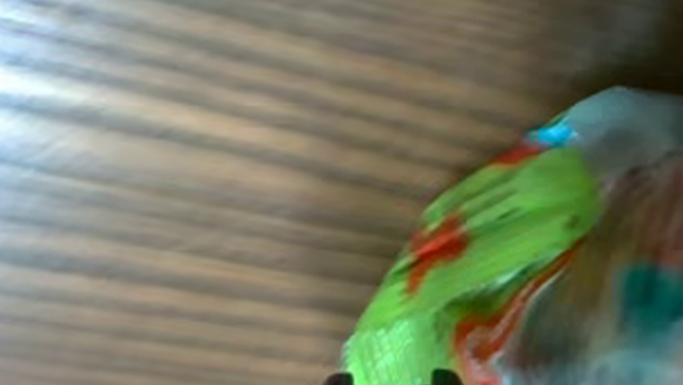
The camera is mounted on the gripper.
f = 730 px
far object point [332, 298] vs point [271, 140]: point [332, 298]
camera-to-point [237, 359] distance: 14.6 centimeters
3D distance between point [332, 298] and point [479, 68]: 5.3 centimeters
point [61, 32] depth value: 10.0 centimeters
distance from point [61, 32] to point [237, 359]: 7.2 centimeters
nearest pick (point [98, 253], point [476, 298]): point [476, 298]
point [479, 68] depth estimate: 10.5 centimeters
